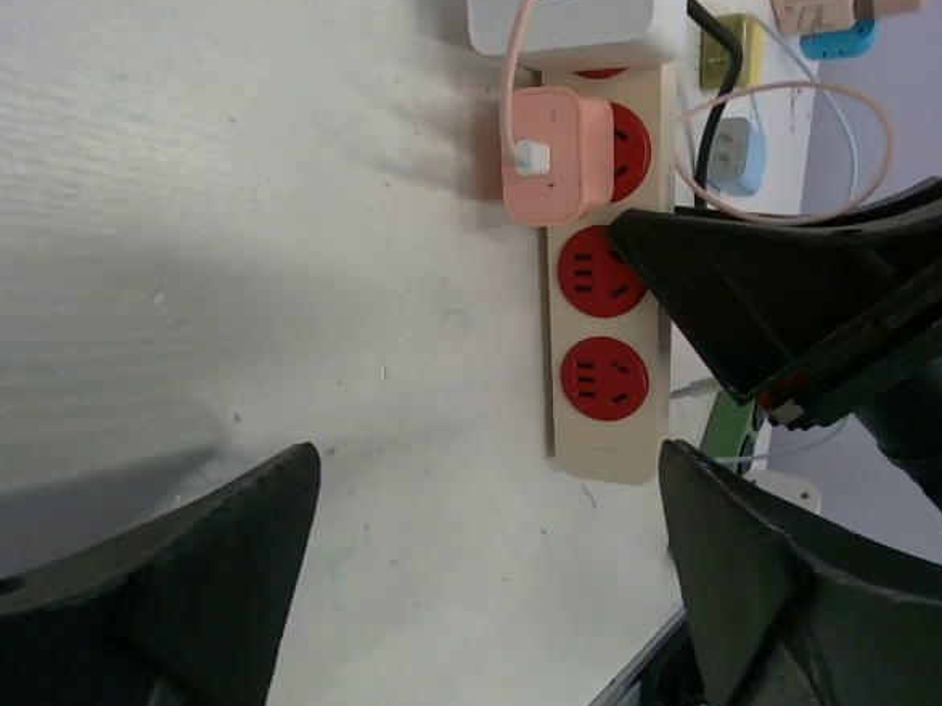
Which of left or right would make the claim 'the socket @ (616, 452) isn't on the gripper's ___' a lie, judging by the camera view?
Right.

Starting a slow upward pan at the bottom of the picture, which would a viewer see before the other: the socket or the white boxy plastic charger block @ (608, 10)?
The socket.

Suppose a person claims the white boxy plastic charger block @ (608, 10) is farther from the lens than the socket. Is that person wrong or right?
Wrong.

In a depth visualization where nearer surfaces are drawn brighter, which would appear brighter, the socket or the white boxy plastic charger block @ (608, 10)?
The white boxy plastic charger block.

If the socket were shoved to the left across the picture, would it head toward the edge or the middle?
The middle.

